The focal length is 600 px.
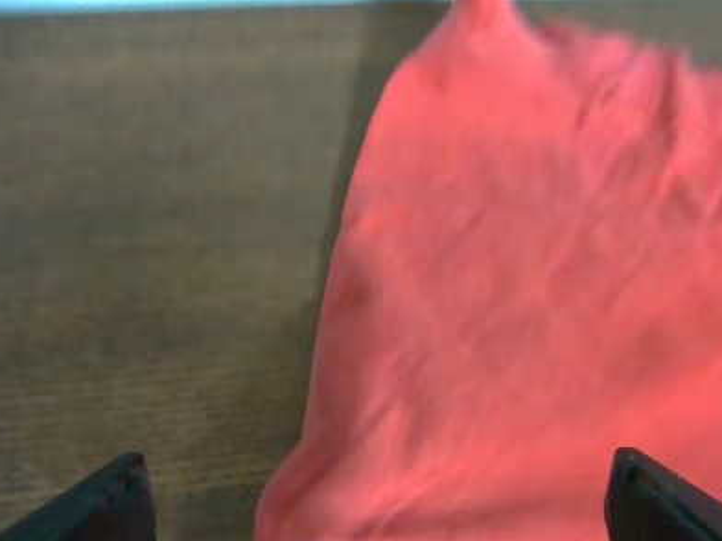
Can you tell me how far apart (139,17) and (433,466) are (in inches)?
6.41

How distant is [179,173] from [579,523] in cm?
14.3

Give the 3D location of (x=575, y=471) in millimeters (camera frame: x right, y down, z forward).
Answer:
(55, 52, 150)

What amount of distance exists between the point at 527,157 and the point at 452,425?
8.5 centimetres

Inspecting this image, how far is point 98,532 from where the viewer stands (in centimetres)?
7.9

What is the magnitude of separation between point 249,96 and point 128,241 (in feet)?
0.189

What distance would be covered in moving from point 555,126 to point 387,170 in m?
0.057

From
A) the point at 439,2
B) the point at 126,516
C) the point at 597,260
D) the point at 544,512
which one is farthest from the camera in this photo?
the point at 439,2

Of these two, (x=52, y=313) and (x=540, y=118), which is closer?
(x=52, y=313)

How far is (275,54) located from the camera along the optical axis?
7.52 inches

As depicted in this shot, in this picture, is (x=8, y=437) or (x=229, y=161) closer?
(x=8, y=437)

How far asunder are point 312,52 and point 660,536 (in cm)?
16.6

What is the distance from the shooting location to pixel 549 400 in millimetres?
156

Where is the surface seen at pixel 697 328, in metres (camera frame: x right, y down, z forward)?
(0.096, 0.017, 0.166)

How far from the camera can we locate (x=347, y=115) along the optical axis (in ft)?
0.609

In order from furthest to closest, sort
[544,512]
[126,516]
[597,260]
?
[597,260] → [544,512] → [126,516]

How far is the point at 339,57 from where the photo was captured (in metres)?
0.193

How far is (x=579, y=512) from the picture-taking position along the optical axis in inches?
5.80

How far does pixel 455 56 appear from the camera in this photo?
7.38 inches

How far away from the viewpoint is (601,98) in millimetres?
191

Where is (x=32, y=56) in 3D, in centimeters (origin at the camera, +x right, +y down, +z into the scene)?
(-10.0, -6.5, 18.4)

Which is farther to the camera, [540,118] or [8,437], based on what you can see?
[540,118]

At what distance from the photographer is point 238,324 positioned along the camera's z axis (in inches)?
6.33
